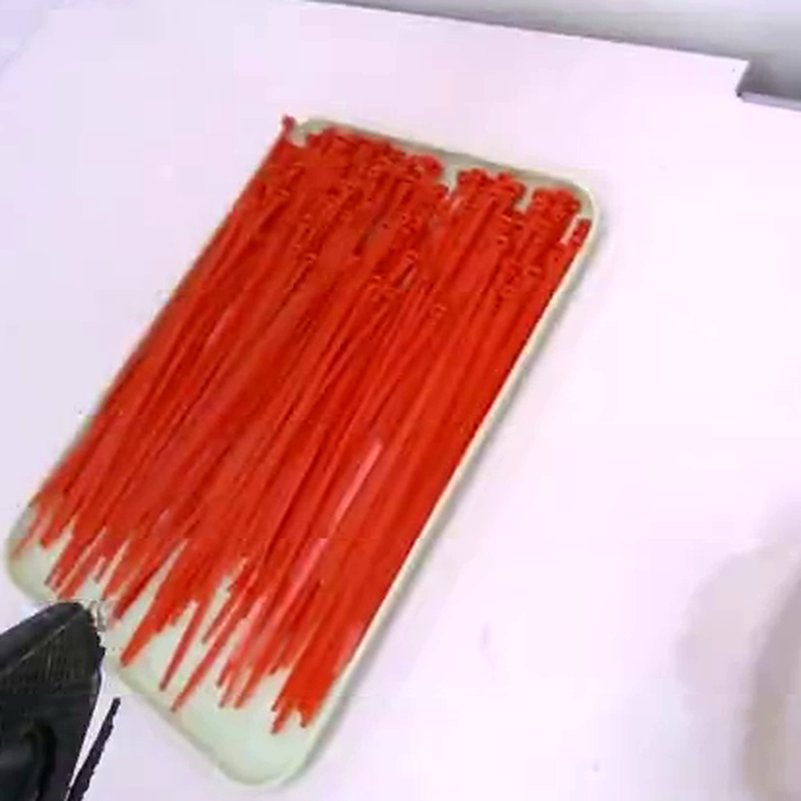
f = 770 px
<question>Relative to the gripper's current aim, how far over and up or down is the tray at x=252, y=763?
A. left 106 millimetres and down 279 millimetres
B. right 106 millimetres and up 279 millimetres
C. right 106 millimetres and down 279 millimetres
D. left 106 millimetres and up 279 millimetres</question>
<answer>A</answer>
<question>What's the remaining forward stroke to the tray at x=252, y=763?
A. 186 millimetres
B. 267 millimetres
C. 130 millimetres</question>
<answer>A</answer>
